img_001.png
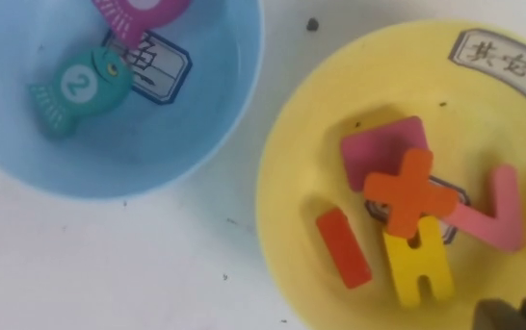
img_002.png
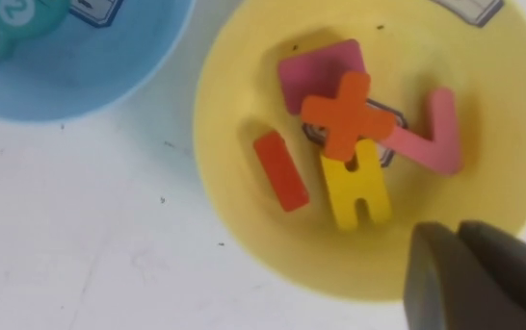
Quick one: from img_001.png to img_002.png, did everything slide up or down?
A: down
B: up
B
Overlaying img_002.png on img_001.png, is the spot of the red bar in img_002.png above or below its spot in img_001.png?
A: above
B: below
A
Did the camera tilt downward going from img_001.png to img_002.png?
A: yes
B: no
A
